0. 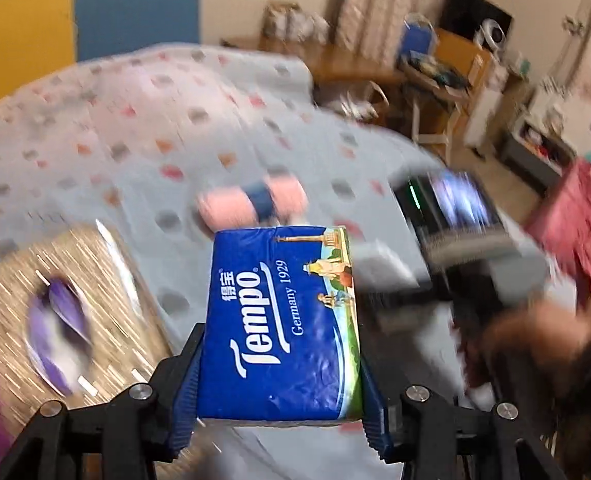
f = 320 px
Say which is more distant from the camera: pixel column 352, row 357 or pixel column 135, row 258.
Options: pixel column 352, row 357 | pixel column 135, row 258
pixel column 135, row 258
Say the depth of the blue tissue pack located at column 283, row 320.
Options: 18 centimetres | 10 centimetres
10 centimetres
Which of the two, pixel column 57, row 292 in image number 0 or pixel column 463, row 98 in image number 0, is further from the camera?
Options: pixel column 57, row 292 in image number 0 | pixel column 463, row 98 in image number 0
pixel column 463, row 98 in image number 0
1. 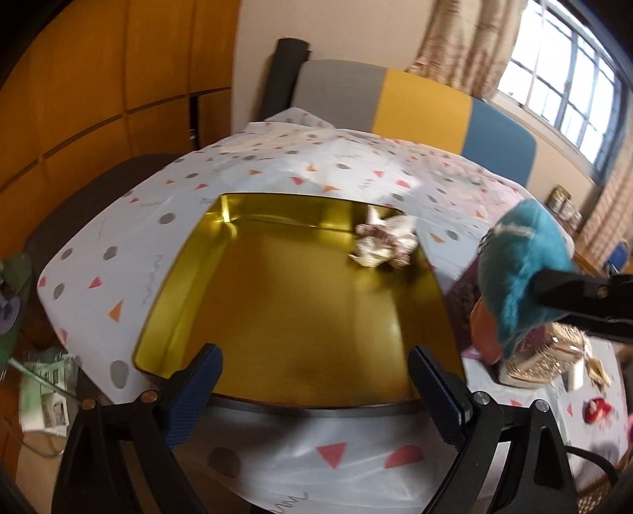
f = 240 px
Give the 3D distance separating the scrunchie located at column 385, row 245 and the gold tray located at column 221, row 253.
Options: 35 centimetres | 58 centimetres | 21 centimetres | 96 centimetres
21 centimetres
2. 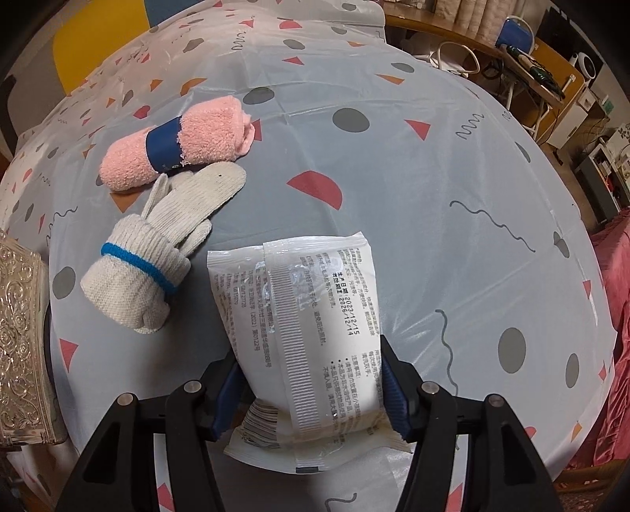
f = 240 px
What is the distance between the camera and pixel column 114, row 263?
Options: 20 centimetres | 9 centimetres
9 centimetres
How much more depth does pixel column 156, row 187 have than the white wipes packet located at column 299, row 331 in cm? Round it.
3 centimetres
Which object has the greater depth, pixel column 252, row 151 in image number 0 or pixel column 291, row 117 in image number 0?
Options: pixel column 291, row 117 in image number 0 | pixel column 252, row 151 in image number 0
pixel column 291, row 117 in image number 0
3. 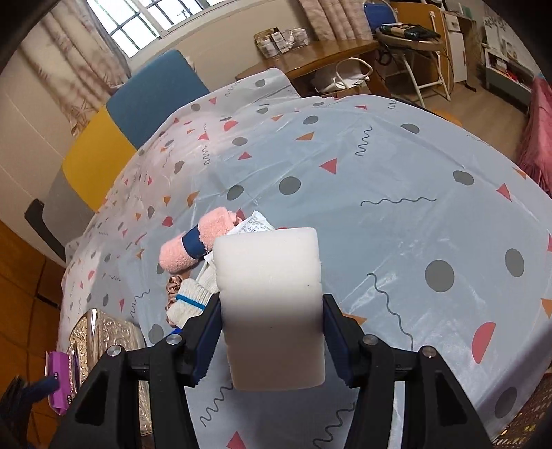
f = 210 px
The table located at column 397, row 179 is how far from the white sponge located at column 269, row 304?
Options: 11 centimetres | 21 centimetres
21 centimetres
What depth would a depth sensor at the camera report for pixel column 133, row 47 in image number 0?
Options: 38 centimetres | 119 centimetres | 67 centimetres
67 centimetres
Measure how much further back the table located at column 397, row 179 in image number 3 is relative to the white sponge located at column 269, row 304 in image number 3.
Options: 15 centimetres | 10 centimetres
10 centimetres
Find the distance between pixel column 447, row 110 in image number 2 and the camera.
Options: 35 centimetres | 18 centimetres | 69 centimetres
18 centimetres
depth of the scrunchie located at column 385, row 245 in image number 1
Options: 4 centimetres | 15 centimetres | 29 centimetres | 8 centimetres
29 centimetres
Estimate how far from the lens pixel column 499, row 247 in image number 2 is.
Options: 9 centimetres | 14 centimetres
14 centimetres
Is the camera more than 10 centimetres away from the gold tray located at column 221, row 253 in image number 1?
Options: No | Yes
Yes
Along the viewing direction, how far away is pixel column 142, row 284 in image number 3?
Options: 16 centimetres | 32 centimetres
32 centimetres
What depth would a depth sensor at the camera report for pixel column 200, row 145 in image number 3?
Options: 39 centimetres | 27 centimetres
39 centimetres
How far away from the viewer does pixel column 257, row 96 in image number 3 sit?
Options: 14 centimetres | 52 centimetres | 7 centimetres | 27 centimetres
52 centimetres
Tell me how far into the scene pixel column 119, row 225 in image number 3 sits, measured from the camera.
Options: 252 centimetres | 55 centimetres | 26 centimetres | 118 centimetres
55 centimetres
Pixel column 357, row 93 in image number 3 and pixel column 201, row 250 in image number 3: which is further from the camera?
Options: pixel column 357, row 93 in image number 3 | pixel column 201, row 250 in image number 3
pixel column 357, row 93 in image number 3
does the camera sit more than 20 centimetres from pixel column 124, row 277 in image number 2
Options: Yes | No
No
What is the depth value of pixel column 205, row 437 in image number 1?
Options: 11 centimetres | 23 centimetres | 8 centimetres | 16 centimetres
16 centimetres
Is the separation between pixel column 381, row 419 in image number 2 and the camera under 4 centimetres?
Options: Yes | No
No
